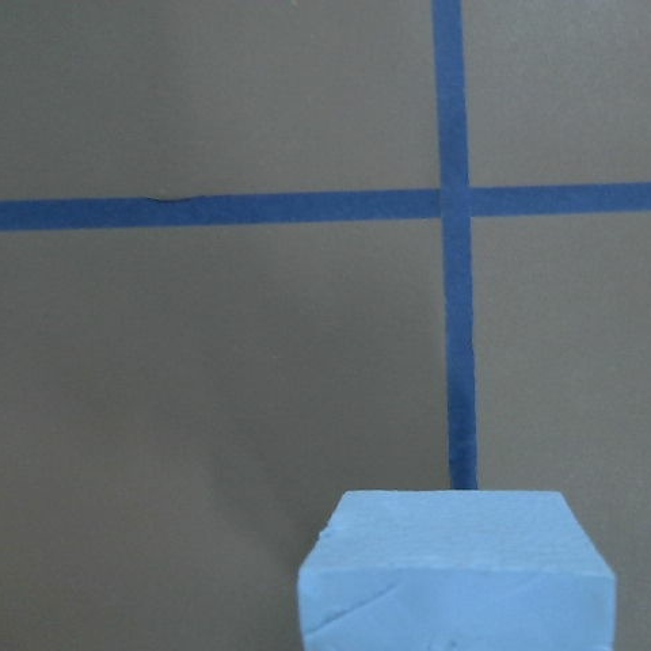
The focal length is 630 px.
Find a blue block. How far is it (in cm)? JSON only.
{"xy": [440, 570], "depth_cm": 11.9}
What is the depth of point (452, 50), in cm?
18.7
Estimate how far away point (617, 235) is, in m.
0.19
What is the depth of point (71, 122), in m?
0.19
